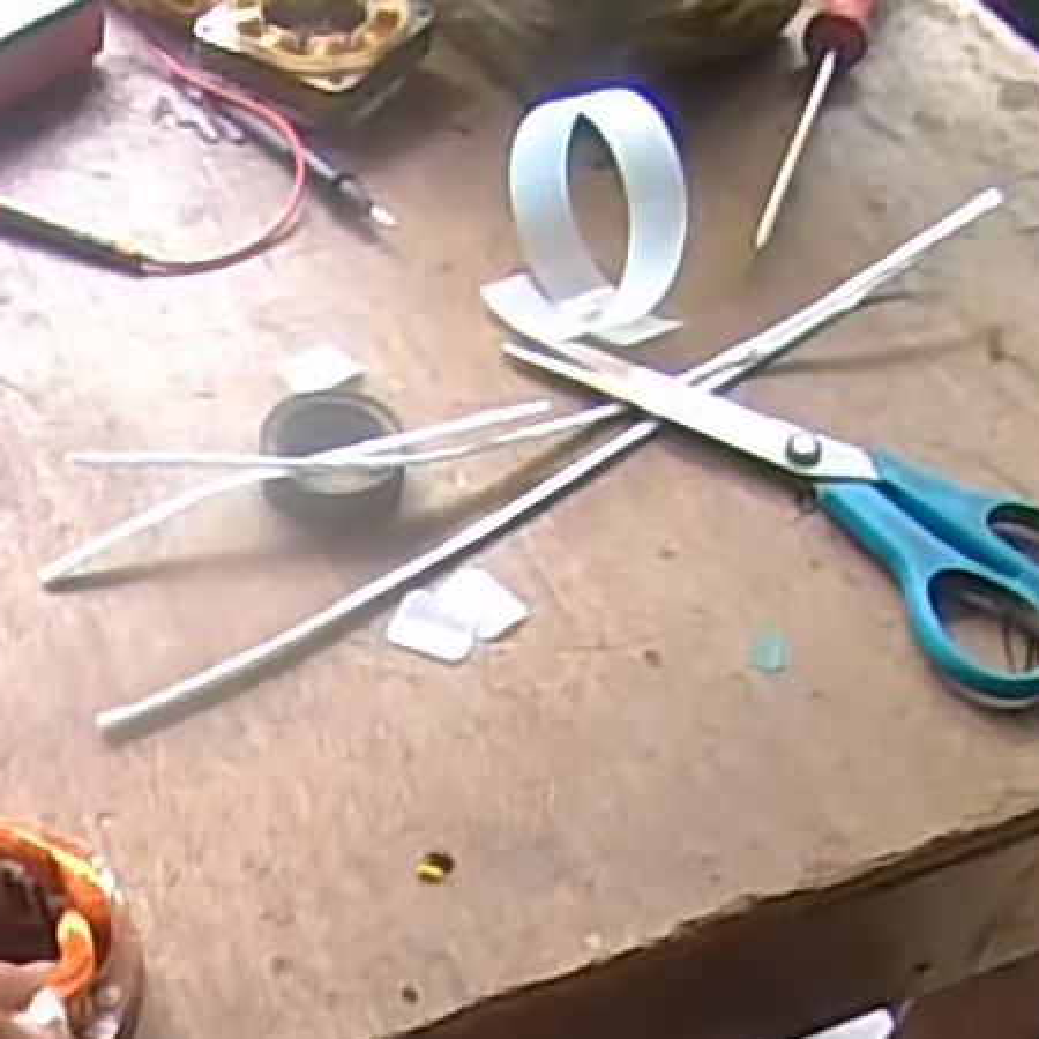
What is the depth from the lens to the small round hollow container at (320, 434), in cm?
49.6
